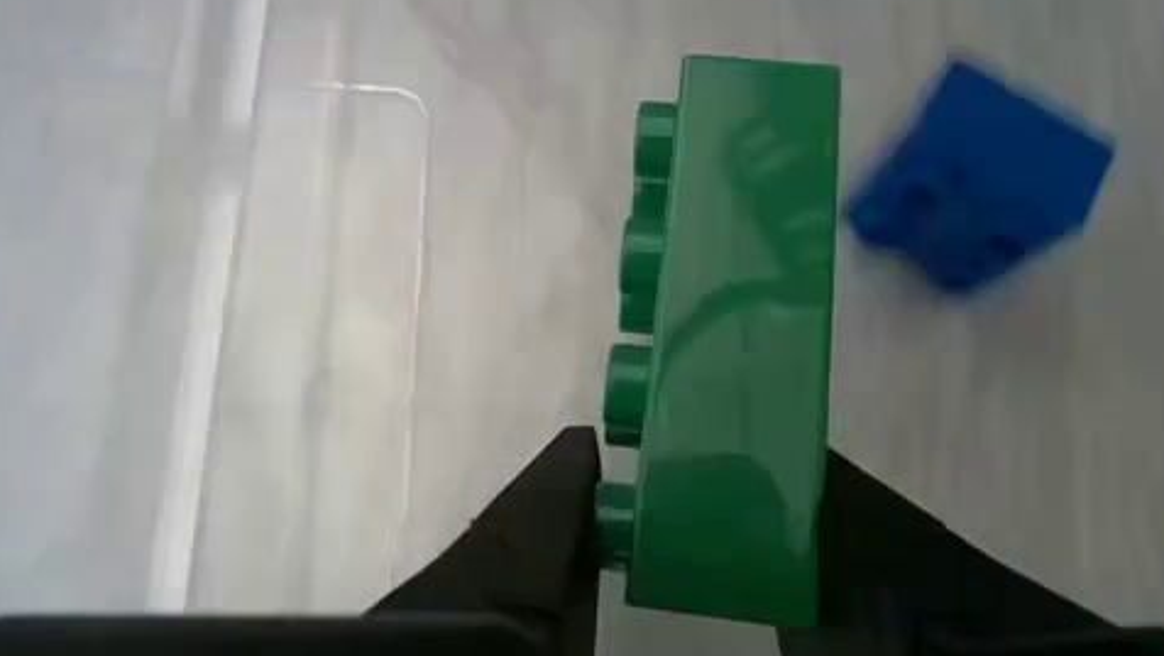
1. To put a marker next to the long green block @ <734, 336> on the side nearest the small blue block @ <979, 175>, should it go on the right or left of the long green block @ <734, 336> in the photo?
Right.
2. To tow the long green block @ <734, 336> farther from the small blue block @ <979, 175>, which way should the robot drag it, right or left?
Left.
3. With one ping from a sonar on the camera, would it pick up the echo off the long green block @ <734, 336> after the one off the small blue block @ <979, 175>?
No.
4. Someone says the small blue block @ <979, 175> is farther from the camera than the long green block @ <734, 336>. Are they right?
Yes.
